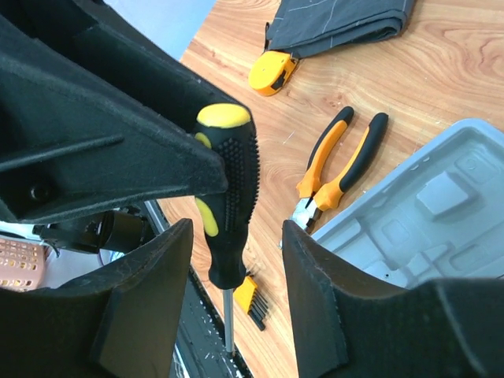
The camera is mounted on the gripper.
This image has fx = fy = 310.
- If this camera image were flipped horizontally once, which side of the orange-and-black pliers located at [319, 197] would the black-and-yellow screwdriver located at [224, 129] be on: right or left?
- Right
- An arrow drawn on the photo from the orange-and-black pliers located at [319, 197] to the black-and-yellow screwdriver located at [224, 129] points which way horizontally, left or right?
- Left
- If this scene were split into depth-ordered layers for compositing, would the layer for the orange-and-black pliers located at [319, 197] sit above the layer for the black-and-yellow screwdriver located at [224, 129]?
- No
